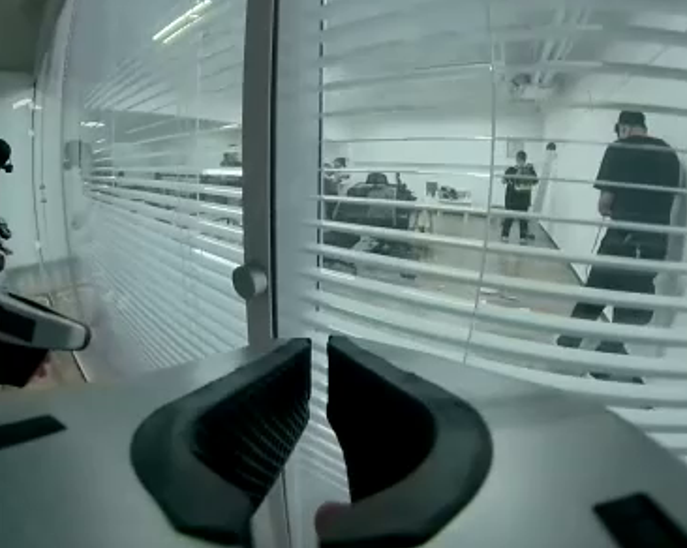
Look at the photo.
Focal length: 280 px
depth of point [393, 325] (inches):
9
depth of point [361, 289] (inches):
9
depth of point [577, 293] (inches):
6
